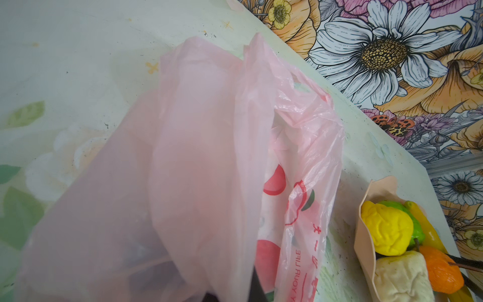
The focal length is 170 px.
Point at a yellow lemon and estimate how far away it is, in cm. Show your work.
Pixel: (388, 222)
Endpoints: (377, 252), (390, 207)
Apparent span = sqrt((390 - 377)**2 + (252 - 207)**2) = 47 px
Physical span ~ 6.5 cm
Depth = focal length * physical span / apparent span = 170 * 6.5 / 47 = 23.5 cm
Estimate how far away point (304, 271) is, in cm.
19.0
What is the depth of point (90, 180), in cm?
15.3
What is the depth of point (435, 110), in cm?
52.4
